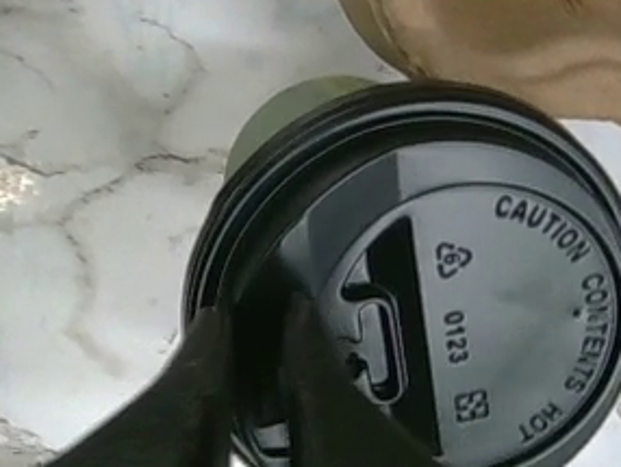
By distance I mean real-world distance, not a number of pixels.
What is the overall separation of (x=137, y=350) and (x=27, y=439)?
0.160 feet

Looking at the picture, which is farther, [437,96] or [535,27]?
[535,27]

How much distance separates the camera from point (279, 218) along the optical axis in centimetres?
15.0

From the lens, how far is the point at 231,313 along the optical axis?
0.490 feet

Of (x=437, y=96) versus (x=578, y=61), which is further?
(x=578, y=61)

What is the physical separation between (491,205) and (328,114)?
0.111ft

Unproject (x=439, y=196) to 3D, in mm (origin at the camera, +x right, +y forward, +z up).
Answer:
(23, 152, 7)

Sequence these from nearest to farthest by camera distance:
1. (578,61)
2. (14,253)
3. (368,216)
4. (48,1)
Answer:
(368,216) → (578,61) → (48,1) → (14,253)

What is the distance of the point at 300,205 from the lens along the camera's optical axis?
148 mm

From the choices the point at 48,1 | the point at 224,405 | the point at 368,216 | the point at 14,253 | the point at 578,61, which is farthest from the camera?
the point at 14,253

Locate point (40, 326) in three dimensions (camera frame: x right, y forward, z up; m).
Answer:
(-0.086, 0.270, -0.029)

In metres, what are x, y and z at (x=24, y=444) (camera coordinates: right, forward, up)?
(-0.095, 0.283, -0.070)

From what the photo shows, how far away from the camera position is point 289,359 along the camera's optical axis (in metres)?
0.12

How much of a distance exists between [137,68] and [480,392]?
0.14 metres

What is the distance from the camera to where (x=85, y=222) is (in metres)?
0.26

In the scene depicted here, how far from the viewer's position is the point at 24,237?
0.850ft

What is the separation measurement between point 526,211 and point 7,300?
17.4cm

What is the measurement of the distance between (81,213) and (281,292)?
127mm

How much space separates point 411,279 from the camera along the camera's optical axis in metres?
0.16

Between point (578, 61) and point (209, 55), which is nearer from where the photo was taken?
point (578, 61)

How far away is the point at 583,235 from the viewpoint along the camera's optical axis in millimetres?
161

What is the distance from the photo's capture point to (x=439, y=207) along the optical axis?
15.3cm

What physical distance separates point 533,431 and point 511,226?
0.04 m
